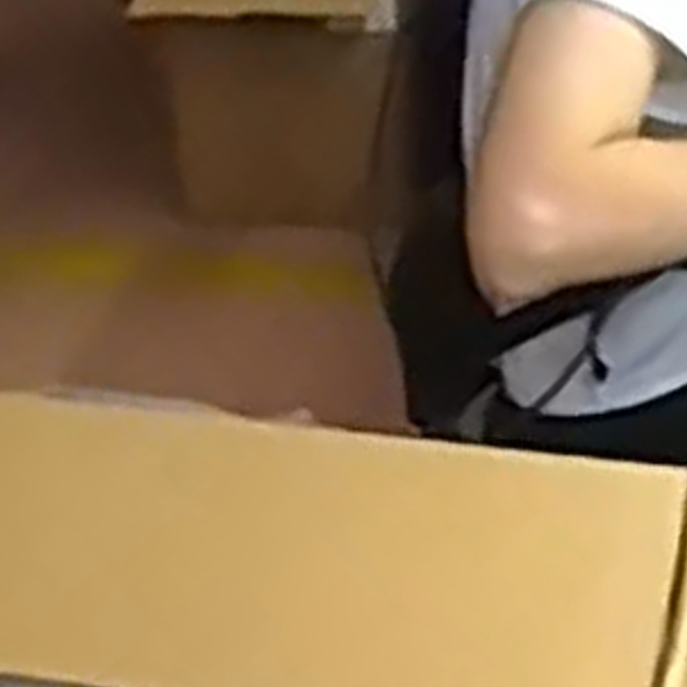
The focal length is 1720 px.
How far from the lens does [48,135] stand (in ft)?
8.008

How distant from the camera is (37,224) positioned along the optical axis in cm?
244.9

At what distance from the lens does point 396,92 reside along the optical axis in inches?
97.04

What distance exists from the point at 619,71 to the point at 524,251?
0.111 meters

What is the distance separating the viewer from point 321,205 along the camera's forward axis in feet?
8.207

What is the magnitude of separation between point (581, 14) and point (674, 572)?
1.051 ft

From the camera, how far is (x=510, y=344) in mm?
1156

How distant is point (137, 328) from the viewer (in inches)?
91.82

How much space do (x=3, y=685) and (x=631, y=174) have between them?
1.266 ft

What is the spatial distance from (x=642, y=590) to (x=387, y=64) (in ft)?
6.215

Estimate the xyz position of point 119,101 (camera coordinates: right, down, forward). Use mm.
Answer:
(-314, -341, 2451)

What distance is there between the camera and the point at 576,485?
0.699m

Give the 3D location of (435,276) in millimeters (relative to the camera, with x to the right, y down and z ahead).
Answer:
(67, -49, 1244)

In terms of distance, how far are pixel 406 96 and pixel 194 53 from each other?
0.306 m

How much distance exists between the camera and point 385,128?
2.490m

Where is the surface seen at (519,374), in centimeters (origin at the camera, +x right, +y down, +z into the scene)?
(11.8, 2.1, 114.5)

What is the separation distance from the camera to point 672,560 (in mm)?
662
